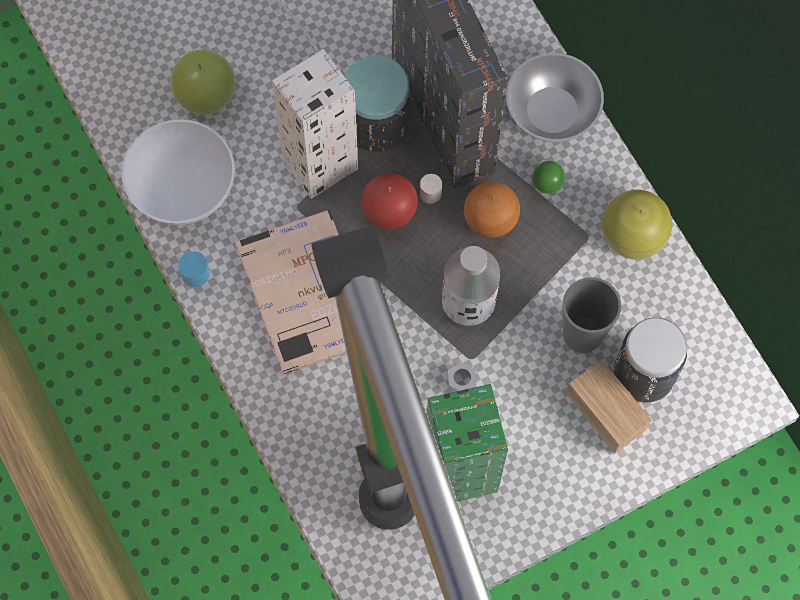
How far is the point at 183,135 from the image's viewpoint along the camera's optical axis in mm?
2195

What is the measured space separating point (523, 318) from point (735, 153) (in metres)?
0.580

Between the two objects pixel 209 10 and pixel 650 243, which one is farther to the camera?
pixel 209 10

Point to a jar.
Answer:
[380,102]

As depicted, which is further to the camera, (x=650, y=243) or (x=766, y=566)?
(x=766, y=566)

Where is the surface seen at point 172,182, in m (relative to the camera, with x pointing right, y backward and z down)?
(-0.275, -2.201, -0.142)

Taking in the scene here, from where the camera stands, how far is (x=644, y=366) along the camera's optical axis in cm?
201.6

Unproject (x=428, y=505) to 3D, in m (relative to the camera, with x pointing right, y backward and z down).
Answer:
(0.025, -1.605, 0.181)

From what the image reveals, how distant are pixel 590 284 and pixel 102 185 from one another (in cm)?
124.6

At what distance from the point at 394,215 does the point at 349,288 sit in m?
0.531

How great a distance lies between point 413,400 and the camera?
63.53 inches

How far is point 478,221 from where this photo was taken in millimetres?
2138

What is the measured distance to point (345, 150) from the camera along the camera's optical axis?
2136 millimetres

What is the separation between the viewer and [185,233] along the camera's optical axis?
2.183m

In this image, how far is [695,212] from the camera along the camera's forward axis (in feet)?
9.307

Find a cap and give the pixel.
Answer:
(430, 188)

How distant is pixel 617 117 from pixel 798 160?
61.7cm

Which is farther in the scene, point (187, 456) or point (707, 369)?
point (187, 456)

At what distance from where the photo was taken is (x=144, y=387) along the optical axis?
2.951m
